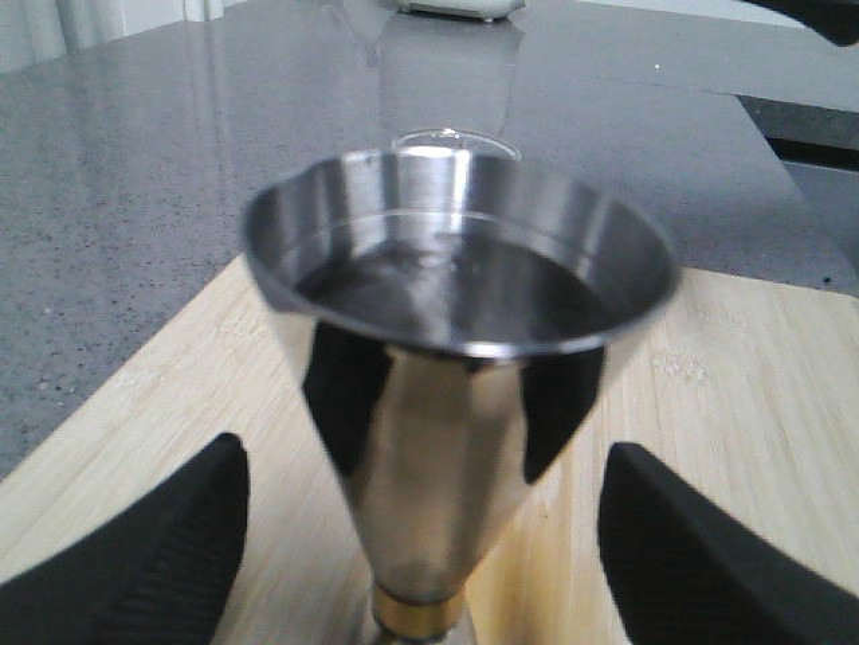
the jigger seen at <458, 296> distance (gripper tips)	1.7 inches
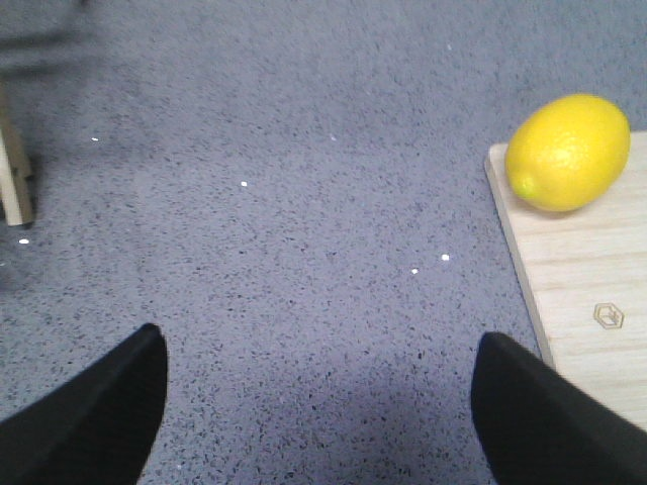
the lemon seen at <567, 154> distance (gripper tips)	9.5 inches
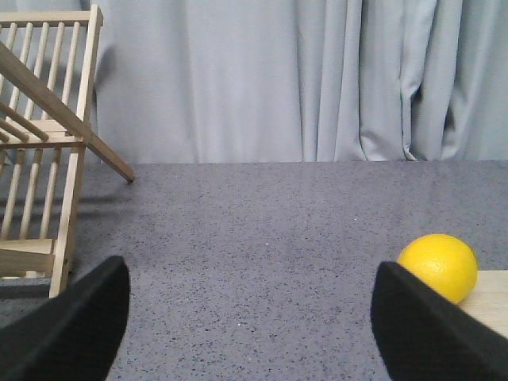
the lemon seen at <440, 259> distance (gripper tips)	11.7 inches
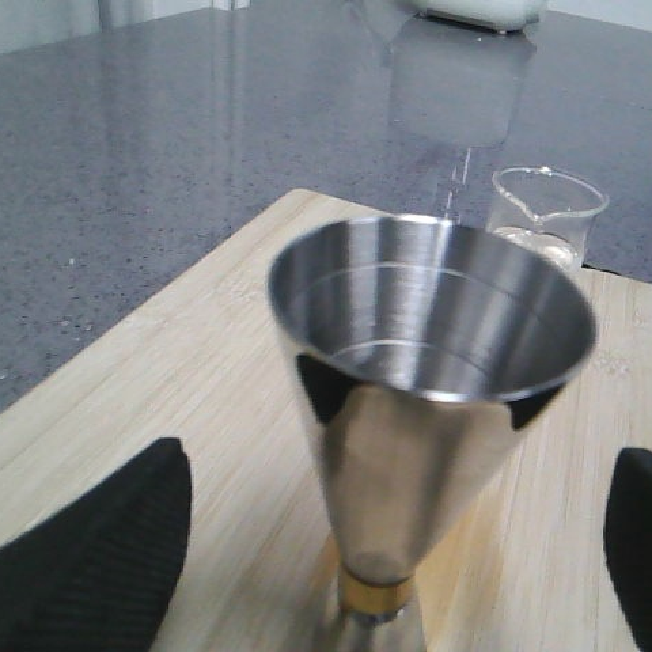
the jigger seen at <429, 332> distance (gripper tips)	1.1 inches
